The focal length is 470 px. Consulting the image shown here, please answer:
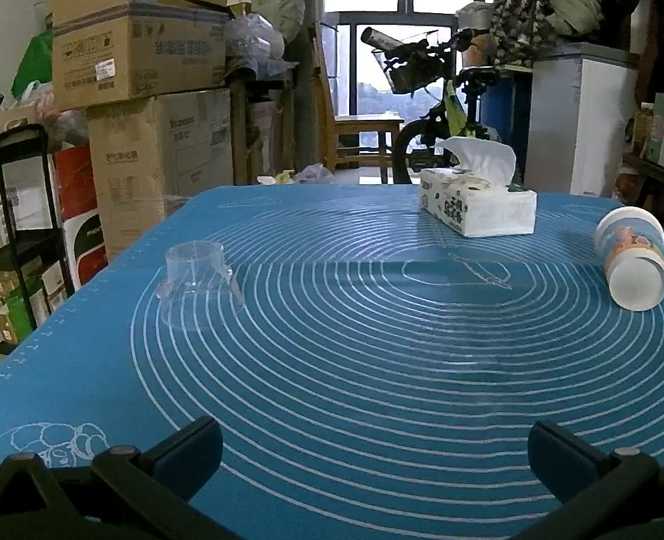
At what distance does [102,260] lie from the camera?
1.136 metres

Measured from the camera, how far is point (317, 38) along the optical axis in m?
1.970

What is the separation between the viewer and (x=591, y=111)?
1283 millimetres

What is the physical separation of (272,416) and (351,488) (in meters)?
0.059

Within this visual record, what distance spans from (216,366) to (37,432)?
0.111m

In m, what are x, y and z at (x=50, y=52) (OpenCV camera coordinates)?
(-0.786, -0.608, 1.014)

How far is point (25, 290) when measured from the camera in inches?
35.05

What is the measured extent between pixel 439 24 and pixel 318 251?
287.0 cm

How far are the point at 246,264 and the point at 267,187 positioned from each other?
29.0 centimetres

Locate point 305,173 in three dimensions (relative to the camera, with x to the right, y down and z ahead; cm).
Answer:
(-11.3, -40.3, 193.9)

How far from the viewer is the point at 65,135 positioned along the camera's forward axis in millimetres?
1017

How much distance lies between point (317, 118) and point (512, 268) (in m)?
1.796

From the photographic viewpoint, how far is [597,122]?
1.292 m

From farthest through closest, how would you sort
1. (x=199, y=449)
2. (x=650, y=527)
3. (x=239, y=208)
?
1. (x=239, y=208)
2. (x=199, y=449)
3. (x=650, y=527)

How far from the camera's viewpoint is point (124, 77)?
840 millimetres

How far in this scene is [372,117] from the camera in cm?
204.7

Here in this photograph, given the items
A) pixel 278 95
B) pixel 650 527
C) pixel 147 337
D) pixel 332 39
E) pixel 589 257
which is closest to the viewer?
pixel 650 527

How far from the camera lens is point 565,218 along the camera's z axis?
510mm

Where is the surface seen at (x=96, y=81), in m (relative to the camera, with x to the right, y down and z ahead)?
(-0.508, -0.408, 0.852)

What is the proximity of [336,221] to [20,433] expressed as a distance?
37.2 cm

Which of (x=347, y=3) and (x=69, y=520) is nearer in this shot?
(x=69, y=520)

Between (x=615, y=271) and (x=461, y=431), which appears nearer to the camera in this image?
(x=461, y=431)

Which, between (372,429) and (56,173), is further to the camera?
(56,173)
